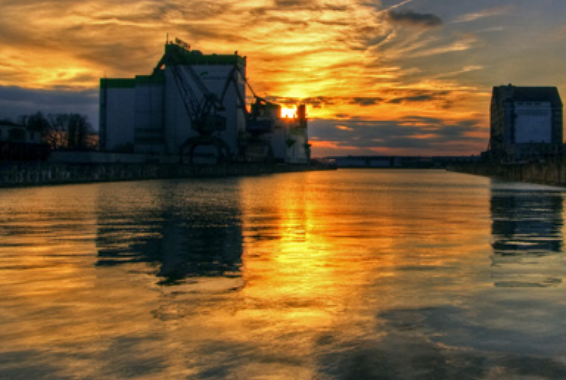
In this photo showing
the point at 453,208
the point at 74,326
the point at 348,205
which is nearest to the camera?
the point at 74,326

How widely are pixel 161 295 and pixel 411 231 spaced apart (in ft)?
34.7

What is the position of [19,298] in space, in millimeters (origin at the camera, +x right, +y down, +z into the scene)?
(-3386, 1416, 9387)

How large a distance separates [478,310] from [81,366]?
448cm

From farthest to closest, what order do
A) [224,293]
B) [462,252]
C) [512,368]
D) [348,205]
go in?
[348,205] → [462,252] → [224,293] → [512,368]

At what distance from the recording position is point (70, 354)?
6505 millimetres

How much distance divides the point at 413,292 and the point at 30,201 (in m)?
28.7

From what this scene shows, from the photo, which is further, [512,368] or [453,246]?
[453,246]

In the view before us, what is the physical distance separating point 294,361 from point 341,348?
1.94ft

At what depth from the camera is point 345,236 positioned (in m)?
17.6

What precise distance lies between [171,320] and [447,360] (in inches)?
134

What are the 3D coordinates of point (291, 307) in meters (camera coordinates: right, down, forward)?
(0.17, 1.50, 8.34)

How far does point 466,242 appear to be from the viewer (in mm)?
15229

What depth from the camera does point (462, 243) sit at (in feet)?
49.0

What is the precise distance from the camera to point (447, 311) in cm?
774

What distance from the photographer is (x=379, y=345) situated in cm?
631

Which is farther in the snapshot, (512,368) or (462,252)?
(462,252)

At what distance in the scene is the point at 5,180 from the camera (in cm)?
5004

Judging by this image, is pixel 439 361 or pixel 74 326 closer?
pixel 439 361

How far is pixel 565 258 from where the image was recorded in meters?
11.8

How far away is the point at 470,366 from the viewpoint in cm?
549

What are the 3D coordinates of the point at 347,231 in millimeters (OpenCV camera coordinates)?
(2014, 1254, 18947)

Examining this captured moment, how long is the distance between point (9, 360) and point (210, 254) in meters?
7.51
